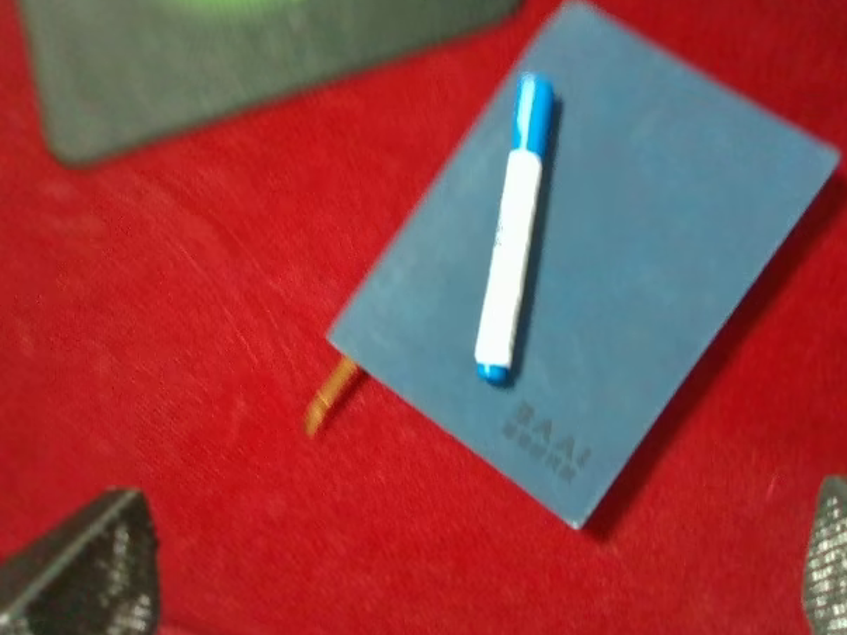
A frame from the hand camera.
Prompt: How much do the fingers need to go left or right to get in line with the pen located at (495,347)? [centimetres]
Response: right 2.6 centimeters

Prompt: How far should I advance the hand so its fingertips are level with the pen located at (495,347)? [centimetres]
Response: 26.9 centimeters

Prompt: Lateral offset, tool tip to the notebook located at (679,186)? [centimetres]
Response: right 11.7 centimeters

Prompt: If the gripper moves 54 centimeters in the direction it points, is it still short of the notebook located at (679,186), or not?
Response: no

